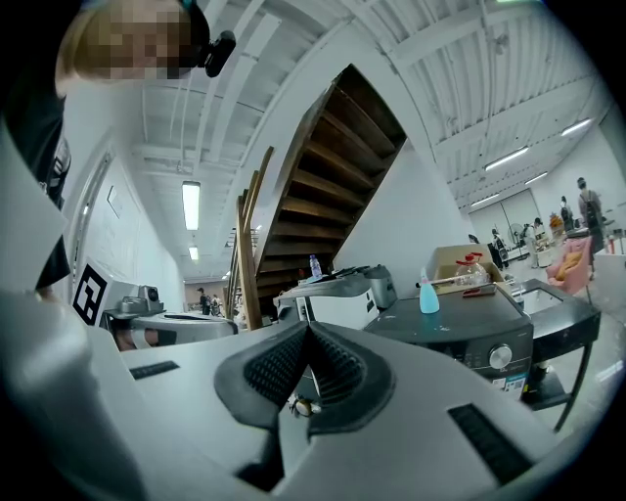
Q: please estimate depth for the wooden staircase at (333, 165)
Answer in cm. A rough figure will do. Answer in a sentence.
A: Along the camera's viewing axis, the wooden staircase at (333, 165) is 133 centimeters out.
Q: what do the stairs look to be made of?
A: Dark brown wood
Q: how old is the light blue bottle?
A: Can't tell the bottle's age from a photo.
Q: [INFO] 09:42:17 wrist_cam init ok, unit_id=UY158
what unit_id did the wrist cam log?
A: The logged unit_id is UY158.
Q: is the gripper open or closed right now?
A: It looks closed, with the fingertips meeting.
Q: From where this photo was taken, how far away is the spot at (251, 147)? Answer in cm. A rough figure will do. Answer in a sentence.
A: Looking through the camera, the spot at (251, 147) is about 120 centimeters away.
